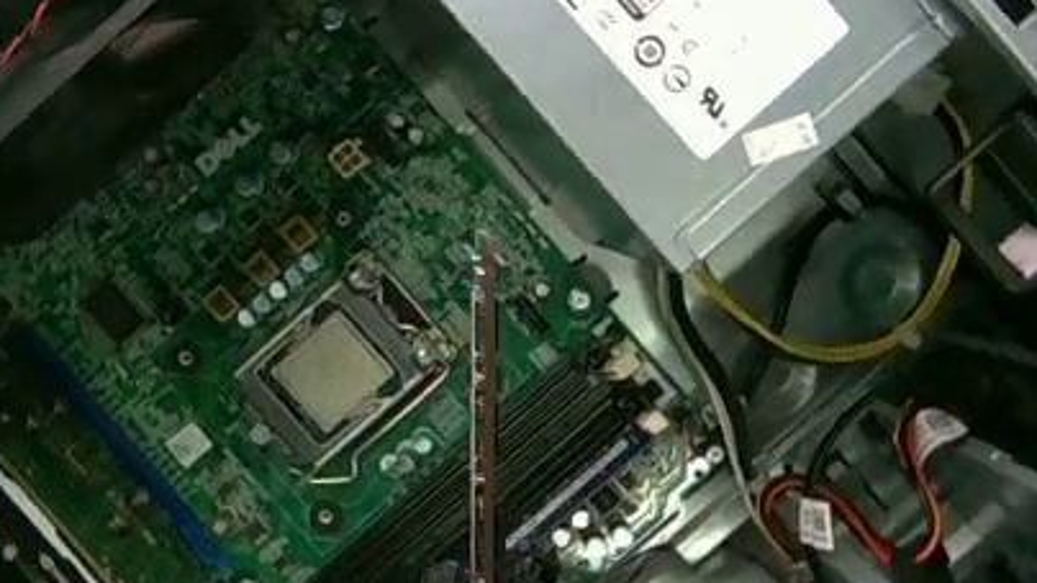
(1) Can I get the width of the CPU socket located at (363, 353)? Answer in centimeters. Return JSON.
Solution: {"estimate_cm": 6.6}
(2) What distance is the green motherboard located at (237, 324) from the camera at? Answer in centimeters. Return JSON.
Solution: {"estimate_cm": 35.9}
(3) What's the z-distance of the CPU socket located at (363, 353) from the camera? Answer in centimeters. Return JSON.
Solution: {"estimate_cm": 35.3}
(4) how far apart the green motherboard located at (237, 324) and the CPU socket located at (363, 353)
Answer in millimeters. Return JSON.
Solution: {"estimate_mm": 46}
